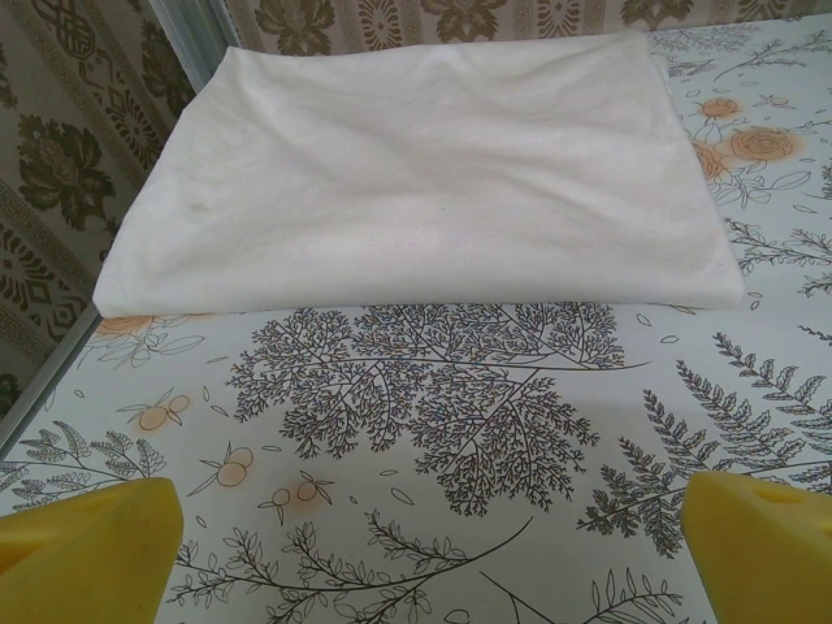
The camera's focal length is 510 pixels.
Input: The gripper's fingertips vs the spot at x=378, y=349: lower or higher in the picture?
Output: Lower
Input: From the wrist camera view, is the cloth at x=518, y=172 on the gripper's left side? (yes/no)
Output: No
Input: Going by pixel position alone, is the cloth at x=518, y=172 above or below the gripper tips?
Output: Above
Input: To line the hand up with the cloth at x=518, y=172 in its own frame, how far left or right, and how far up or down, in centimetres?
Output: Right by 4 centimetres and up by 3 centimetres
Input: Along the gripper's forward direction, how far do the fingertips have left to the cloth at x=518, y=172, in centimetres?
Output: ~16 centimetres
